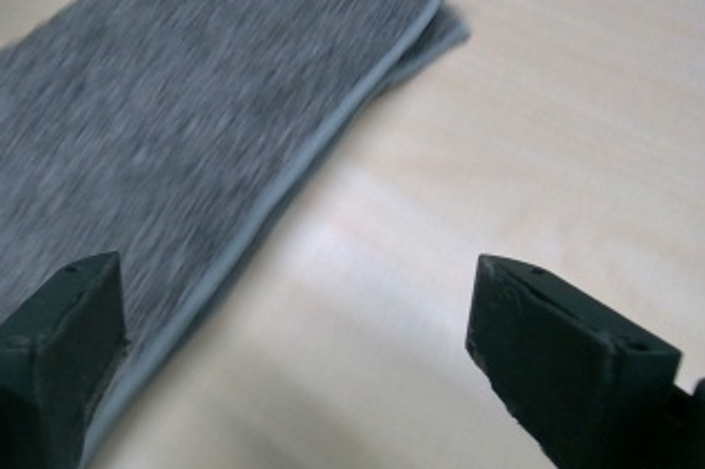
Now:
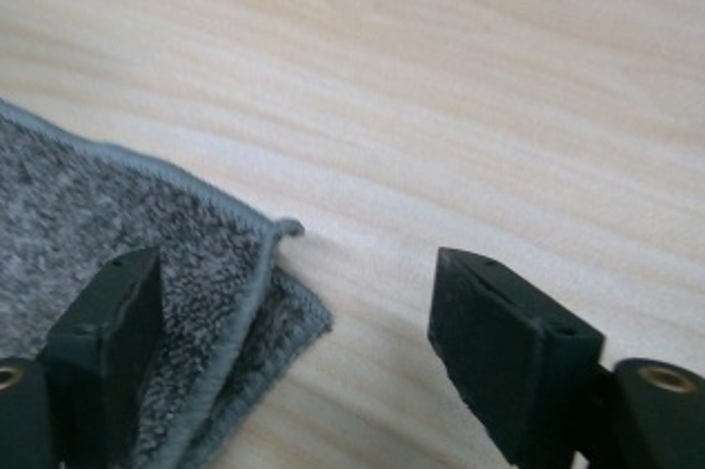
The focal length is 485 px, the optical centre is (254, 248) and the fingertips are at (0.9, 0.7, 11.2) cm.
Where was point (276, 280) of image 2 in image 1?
[442, 6]
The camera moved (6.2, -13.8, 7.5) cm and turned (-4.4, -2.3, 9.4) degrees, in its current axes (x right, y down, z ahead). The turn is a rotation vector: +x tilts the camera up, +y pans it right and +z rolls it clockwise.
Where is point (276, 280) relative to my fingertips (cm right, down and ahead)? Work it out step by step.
Match in image 1: (442, 6)
Lens distortion: small
Without the rotation = (442, 6) rotated by (4.4, 2.3, -9.4) degrees = (426, -78)
Disparity in y = -78 - 280 = -358 px
Pixels from centre = -78 - 248 = -326 px
Depth = (focal length * move down - pixels from centre * move ahead) / disparity = (485 * (-13.8) - (-326) * 7.5) / (-358) = (-6693 - (-2445)) / (-358) = -4248 / (-358) = 11.9 cm
Right of the camera = (x - centre x) * depth / focal length = (276 - 254) * 11.9 / 485 = 0.5 cm
Down from the camera = (y - centre y) * depth / focal length = (280 - 248) * 11.9 / 485 = 0.8 cm
From the fingertips = (right, down, depth) - fingertips = (0.5, 0.8, 11.9) - (0.9, 0.7, 11.2) = (-0.4, 0.1, 0.7) cm
If I closed now, would that point be between the fingertips? maybe
